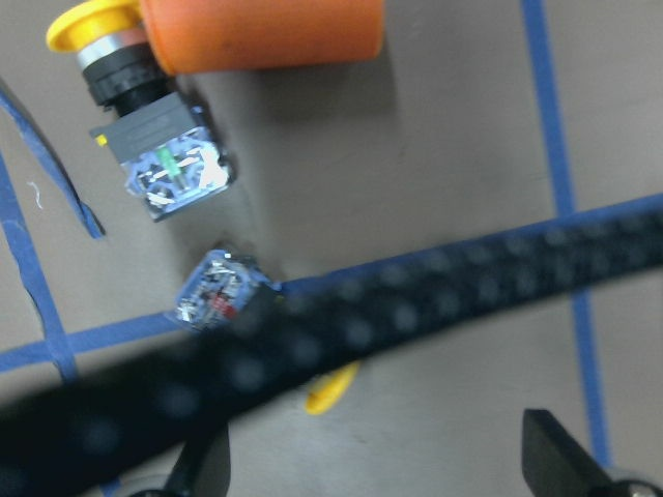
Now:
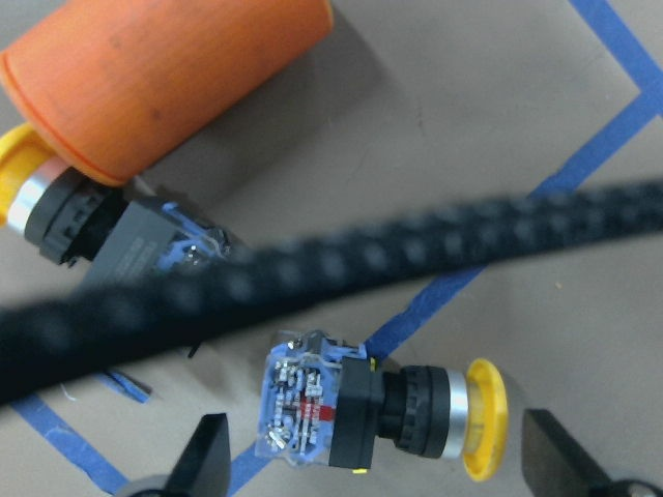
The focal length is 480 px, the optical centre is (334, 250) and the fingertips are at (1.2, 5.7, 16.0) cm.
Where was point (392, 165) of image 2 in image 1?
[367, 171]
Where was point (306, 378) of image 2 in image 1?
[229, 280]
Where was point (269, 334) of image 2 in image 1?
[216, 240]
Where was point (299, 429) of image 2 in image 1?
[205, 313]
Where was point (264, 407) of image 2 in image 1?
[187, 287]
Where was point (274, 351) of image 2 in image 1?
[214, 252]
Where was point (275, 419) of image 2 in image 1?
[191, 297]
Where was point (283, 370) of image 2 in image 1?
[215, 267]
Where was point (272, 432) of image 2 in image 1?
[184, 305]
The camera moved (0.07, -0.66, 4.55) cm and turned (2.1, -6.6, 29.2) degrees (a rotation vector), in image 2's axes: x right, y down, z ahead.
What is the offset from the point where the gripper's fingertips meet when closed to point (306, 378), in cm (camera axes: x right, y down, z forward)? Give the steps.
Same point in image 1: (229, 280)
Lens distortion: small
With the camera's turn undone = (229, 280) rotated by (-2.1, 6.6, -29.2) degrees = (315, 330)
Parallax in y = 330 - 378 = -48 px
Pixels from centre = 330 - 250 = 80 px
Depth = (focal length * move down - pixels from centre * move ahead) / parallax = (480 * (-0.66) - 80 * 4.55) / (-48) = (-316.8 - 364) / (-48) = -680.8 / (-48) = 14.2 cm
Right of the camera = (x - centre x) * depth / focal length = (306 - 334) * 14.2 / 480 = -0.8 cm
Down from the camera = (y - centre y) * depth / focal length = (378 - 250) * 14.2 / 480 = 3.8 cm
From the fingertips = (right, down, depth) - fingertips = (-0.8, 3.8, 14.2) - (1.2, 5.7, 16.0) = (-2.0, -1.9, -1.8) cm
Would closing now pinch that exact spot? no
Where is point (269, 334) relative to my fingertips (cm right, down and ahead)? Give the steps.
Same point in image 1: (216, 240)
Lens distortion: small
With the camera's turn undone = (216, 240) rotated by (-2.1, 6.6, -29.2) degrees = (285, 301)
Parallax in y = 301 - 334 = -33 px
Pixels from centre = 301 - 250 = 51 px
Depth = (focal length * move down - pixels from centre * move ahead) / parallax = (480 * (-0.66) - 51 * 4.55) / (-33) = (-316.8 - 232.05) / (-33) = -548.85 / (-33) = 16.6 cm
Right of the camera = (x - centre x) * depth / focal length = (269 - 334) * 16.6 / 480 = -2.2 cm
Down from the camera = (y - centre y) * depth / focal length = (334 - 250) * 16.6 / 480 = 2.9 cm
From the fingertips = (right, down, depth) - fingertips = (-2.2, 2.9, 16.6) - (1.2, 5.7, 16.0) = (-3.4, -2.8, 0.6) cm
Would closing now pinch that exact spot? no
